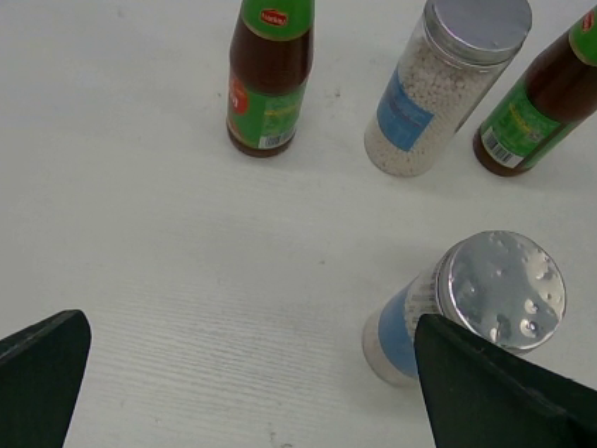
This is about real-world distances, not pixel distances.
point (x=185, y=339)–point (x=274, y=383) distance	0.07 metres.
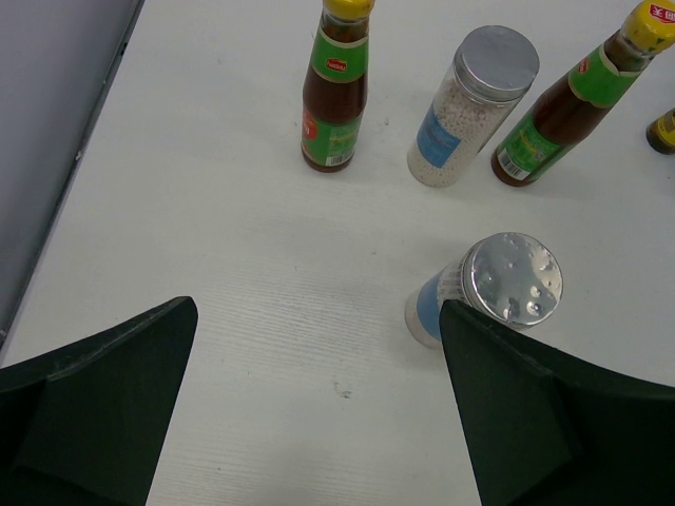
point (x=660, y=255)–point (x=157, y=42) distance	0.56 metres.
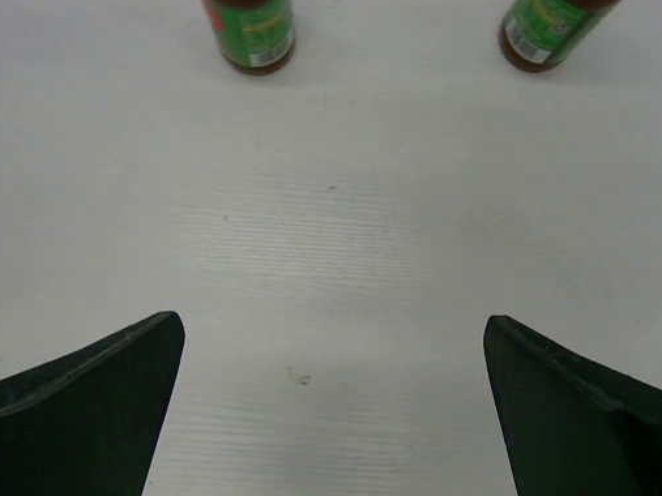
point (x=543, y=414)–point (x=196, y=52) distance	0.33 metres.
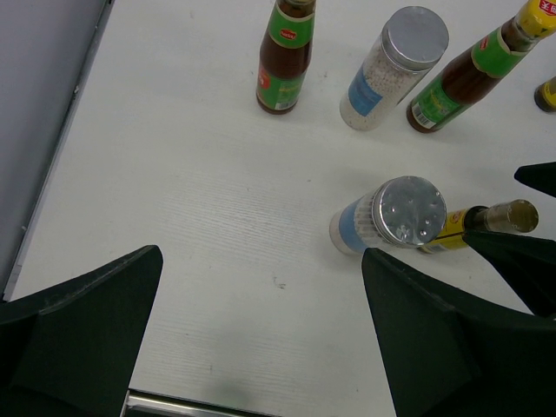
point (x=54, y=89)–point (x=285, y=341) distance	0.41 metres.
